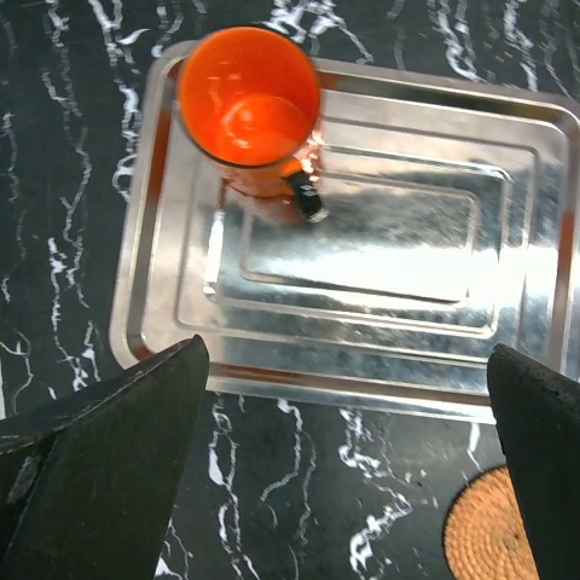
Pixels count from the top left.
1. Would a gripper nudging the metal tray at pixel (528, 242) straight to the image's vertical midline push it right or left?
Options: left | right
left
2. A hand reaching in from which edge of the photo is more likely to knock the bare woven tan coaster at pixel (486, 532), right or left?
Options: right | left
right
3. Where should a robot be, left or right of the metal tray at pixel (528, 242), to pull it away from the side edge of the picture it's nearest?
Options: right | left
left
